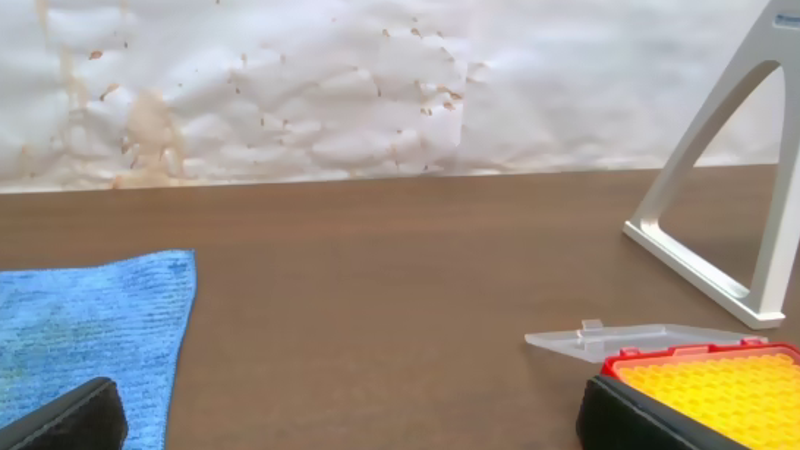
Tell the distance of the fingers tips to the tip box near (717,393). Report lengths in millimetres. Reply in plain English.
roughly 254 millimeters
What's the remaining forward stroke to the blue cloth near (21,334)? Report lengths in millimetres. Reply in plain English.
Roughly 194 millimeters ahead of the tips.
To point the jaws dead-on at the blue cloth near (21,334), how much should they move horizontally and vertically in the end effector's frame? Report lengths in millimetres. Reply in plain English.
The gripper should go 252 millimeters left and 152 millimeters down.
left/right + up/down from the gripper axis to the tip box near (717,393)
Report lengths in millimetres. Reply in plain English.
Aligning the claw with the tip box near (717,393) in the end effector's frame takes 190 millimeters right and 112 millimeters down.
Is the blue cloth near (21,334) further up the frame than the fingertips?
Yes.
